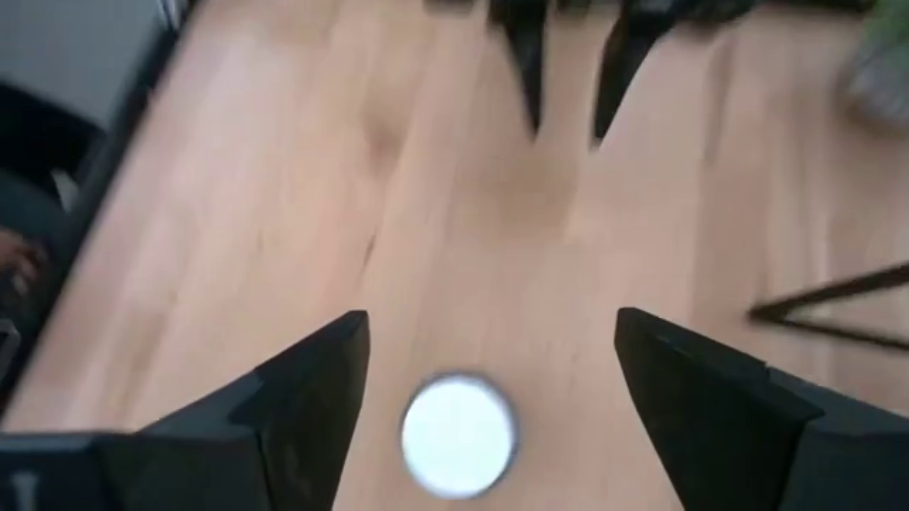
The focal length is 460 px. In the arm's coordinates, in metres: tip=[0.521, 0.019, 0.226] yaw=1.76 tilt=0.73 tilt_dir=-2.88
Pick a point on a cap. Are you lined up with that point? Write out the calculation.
Cap: at (458, 435)
Going straight down, the gripper lands at: (492, 402)
Offset right in the picture ≈ -0.016 m
Offset up in the picture ≈ -0.021 m
Picture right, in the arm's axes = (cos(yaw), sin(yaw)) = (cos(1.76), sin(1.76)) = (-0.188, 0.982)
Picture up, in the arm's axes = (-sin(yaw), cos(yaw)) = (-0.982, -0.188)
Move = offset right × picture right + offset up × picture up = -0.016 × (-0.188, 0.982) + (-0.021) × (-0.982, -0.188) = (0.024, -0.012) m
Target = tip + move = (0.521, 0.019) + (0.024, -0.012) = (0.545, 0.007) m
Length of the move = √(0.024² + (-0.012)²) = 0.027 m
Lined up (within 0.02 m)? 0.027 ≥ 0.02, so no
